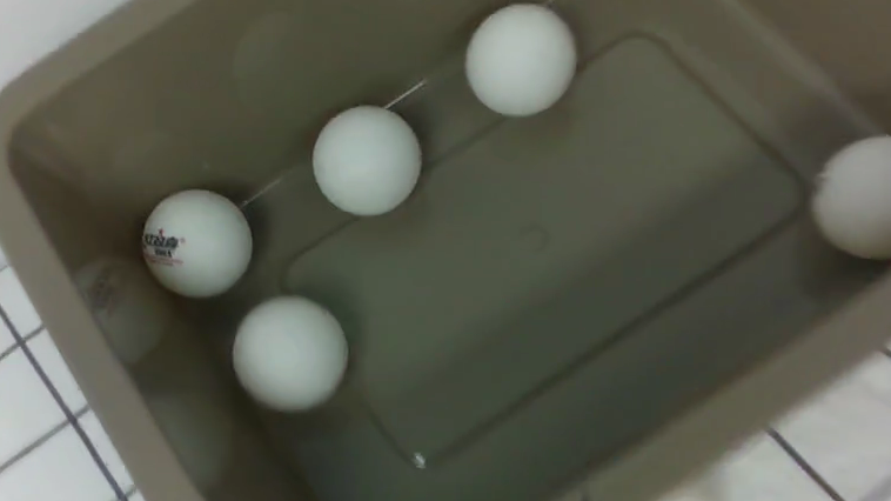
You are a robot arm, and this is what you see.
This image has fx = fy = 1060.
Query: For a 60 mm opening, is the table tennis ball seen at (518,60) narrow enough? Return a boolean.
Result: True
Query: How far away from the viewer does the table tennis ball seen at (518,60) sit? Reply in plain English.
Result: 379 mm or so.
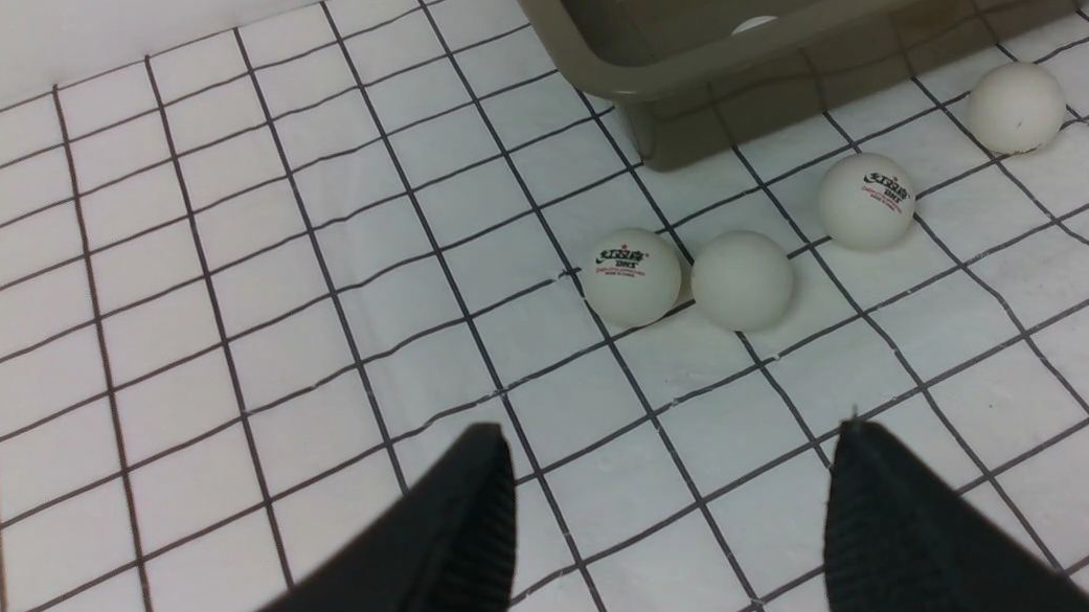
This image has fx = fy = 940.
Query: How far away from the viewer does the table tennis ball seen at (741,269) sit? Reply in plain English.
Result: 356 mm or so.
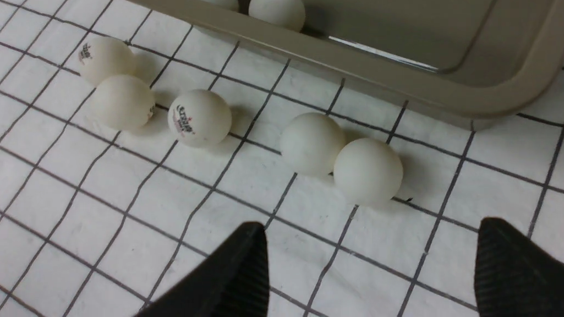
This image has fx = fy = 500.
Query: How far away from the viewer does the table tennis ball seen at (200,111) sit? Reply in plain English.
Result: 318 mm or so.
